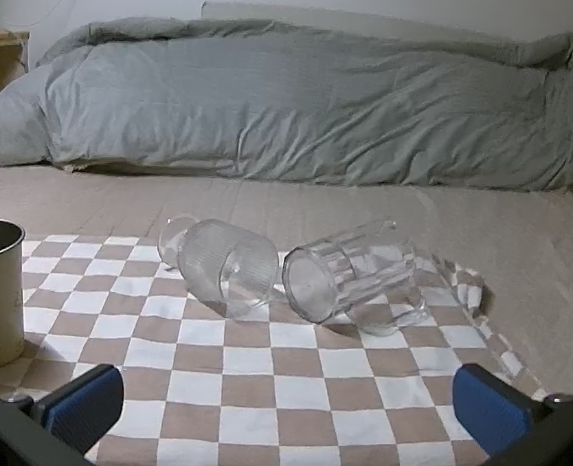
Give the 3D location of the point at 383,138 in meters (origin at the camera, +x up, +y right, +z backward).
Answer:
(0.227, 0.231, -1.200)

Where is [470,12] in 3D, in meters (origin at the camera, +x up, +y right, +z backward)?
(0.702, 0.583, -1.448)

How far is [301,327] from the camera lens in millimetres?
455

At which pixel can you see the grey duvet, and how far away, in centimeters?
[316, 122], 117.9 centimeters

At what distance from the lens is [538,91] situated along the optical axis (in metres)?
1.36

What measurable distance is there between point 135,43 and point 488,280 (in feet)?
3.57

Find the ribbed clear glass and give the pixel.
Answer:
(227, 267)

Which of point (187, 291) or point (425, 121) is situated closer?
point (187, 291)

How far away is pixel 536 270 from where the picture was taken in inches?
30.54

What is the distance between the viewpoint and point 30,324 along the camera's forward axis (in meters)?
0.42

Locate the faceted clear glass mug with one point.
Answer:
(350,280)

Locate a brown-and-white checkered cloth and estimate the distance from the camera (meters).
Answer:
(254, 383), 0.379 meters

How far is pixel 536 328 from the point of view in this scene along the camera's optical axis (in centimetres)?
61.3

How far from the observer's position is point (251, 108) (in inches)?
45.79

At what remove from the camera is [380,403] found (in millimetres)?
363

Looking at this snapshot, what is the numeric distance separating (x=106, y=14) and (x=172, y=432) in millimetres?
1417

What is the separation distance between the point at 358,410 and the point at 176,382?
139 millimetres

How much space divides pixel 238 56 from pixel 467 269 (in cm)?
82.0

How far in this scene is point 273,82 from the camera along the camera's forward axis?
1.21 meters

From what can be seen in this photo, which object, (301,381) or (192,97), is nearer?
(301,381)
